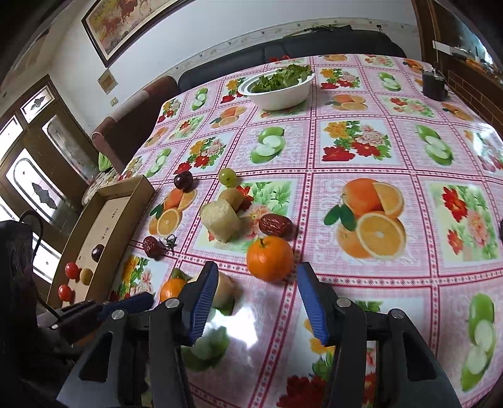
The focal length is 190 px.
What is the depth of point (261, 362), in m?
0.112
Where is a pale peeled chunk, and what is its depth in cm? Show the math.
Location: (222, 220)
Endpoints: (206, 203), (235, 236)
Apparent span = √((235 − 206)² + (236 − 203)²) = 44 px
True span ≈ 4.2 cm
Distance from the camera = focal length × true span ÷ apparent span = 190 × 4.2 ÷ 44 = 18.1 cm
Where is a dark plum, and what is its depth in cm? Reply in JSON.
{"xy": [184, 181], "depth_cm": 25.5}
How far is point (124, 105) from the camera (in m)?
1.045
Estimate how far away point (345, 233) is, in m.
0.153
